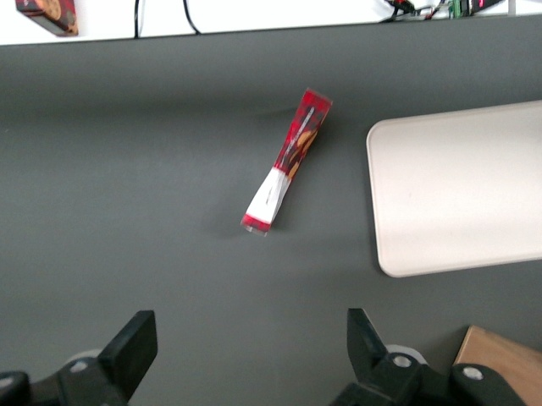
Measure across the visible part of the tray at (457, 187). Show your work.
Actual size ≈ 27.0 cm
Edge pixels: (451, 112), (471, 268)
Size in the image = sqrt((471 - 451)^2 + (268 - 112)^2) = 157 px
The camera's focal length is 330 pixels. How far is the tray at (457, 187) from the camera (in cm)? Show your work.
Distance from the camera = focal length * actual size / size in the image = 330 * 27.0 / 157 = 56.8 cm
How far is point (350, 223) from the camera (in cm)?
56.6
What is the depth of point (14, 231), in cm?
56.6
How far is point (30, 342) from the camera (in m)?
0.58
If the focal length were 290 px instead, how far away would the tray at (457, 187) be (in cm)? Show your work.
Distance from the camera = focal length * actual size / size in the image = 290 * 27.0 / 157 = 49.9 cm
